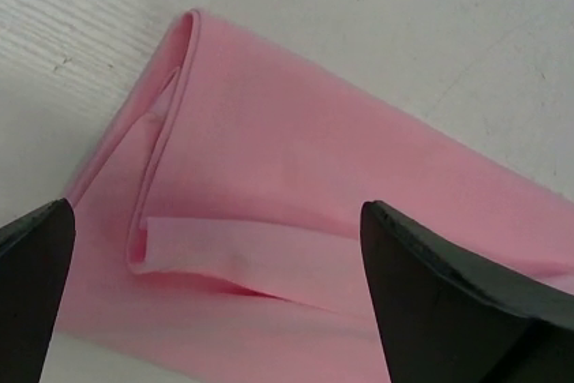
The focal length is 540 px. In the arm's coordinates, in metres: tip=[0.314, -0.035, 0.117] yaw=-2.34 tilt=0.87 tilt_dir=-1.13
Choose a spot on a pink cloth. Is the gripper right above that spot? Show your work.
Pink cloth: pixel (228, 180)
Where the gripper would land: (144, 168)
Offset right in the picture: about 0.042 m
Offset up in the picture: about -0.008 m
Picture right, in the arm's axes = (cos(yaw), sin(yaw)) = (cos(-2.34), sin(-2.34)) = (-0.696, -0.718)
Picture up, in the arm's axes = (-sin(yaw), cos(yaw)) = (0.718, -0.696)
Move = offset right * picture right + offset up * picture up = 0.042 * (-0.696, -0.718) + (-0.008) * (0.718, -0.696) = (-0.035, -0.025) m
New position = tip + move = (0.314, -0.035) + (-0.035, -0.025) = (0.279, -0.060) m
Distance to move = sqrt((-0.035)^2 + (-0.025)^2) = 0.043 m
Lined up (within 0.02 m)? 0.043 >= 0.02, so no
